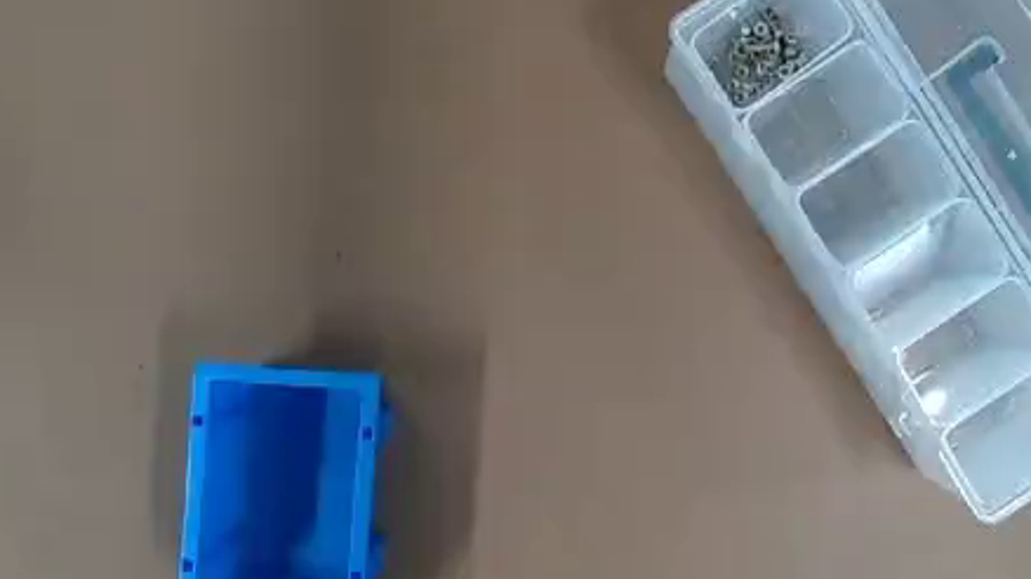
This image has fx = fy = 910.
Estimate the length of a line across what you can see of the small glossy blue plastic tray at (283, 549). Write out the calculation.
True size ~ 11.2 cm
Opposite edges: (187, 492), (372, 505)
Apparent size = sqrt((372 - 187)**2 + (505 - 492)**2) = 185 px
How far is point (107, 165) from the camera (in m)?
0.62
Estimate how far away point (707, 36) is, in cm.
57.3
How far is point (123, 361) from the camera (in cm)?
62.5
